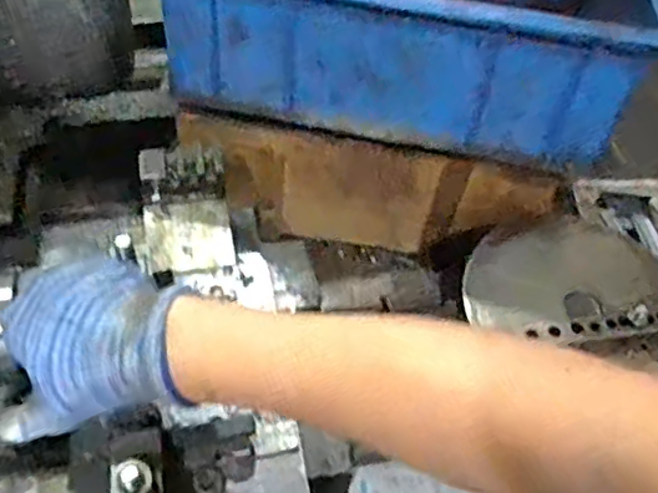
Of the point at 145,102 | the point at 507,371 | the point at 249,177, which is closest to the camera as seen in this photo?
the point at 507,371

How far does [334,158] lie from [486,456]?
1.365ft

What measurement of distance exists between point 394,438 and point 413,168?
0.389 m

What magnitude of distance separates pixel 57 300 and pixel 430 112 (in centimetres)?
34.7

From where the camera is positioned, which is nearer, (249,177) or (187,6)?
(187,6)

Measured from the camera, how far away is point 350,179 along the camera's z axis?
0.690 m

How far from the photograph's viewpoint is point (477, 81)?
0.559 m

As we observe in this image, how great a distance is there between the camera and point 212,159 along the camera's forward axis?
0.589m

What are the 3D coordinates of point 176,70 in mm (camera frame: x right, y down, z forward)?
(-131, -151, 602)

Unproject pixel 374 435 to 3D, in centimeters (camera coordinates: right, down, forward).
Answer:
(1.9, 8.0, 31.2)

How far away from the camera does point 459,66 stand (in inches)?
21.75

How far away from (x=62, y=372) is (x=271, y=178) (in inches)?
14.11

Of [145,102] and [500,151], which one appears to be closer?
[500,151]

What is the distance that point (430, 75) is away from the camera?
1.856ft

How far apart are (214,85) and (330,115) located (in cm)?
10.3

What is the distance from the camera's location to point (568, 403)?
10.55 inches

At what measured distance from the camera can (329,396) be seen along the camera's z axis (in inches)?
12.56

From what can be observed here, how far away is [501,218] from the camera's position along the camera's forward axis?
2.221 feet

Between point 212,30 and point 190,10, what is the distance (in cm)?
2.4

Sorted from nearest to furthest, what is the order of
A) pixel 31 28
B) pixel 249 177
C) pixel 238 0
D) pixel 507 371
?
pixel 507 371
pixel 238 0
pixel 31 28
pixel 249 177

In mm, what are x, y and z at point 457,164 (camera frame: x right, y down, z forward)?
(116, -74, 641)

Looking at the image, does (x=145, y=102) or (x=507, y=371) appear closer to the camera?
(x=507, y=371)

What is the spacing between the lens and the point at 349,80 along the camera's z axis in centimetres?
59.0
